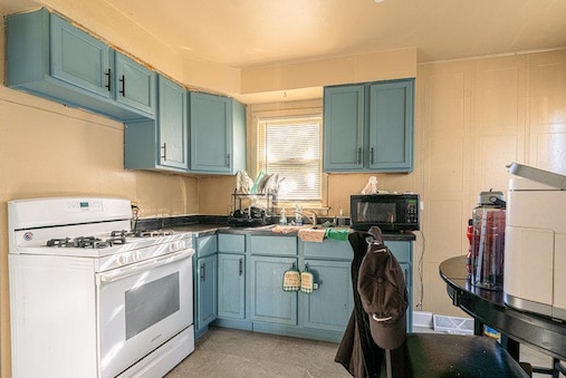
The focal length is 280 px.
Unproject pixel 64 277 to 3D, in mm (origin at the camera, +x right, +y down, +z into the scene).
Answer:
(-1184, 485, 1585)

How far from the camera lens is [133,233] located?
216 centimetres

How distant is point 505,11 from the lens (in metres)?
2.02

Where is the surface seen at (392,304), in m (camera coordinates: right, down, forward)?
(0.33, 0.34, 0.80)

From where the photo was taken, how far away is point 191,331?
2253mm

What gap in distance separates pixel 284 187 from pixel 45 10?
228cm

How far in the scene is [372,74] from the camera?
2646mm

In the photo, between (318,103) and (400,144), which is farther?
(318,103)

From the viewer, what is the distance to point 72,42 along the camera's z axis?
186 cm

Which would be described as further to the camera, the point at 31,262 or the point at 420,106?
the point at 420,106

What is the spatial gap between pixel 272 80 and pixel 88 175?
1.87 metres

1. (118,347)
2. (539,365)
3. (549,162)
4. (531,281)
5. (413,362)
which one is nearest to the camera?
(531,281)

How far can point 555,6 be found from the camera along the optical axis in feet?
6.34

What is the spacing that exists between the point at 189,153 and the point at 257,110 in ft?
3.19

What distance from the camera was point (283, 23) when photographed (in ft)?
7.49

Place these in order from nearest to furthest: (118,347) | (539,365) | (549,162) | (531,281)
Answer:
(531,281) < (118,347) < (539,365) < (549,162)

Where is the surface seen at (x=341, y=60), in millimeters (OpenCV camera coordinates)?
(578, -1244, 2757)

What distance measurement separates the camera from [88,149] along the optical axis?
226 centimetres

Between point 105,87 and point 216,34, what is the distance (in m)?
0.99

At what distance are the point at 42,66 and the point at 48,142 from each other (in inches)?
20.0

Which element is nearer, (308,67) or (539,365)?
(539,365)

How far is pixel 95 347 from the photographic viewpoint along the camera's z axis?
1.52 metres

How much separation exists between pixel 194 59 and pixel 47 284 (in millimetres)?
2262
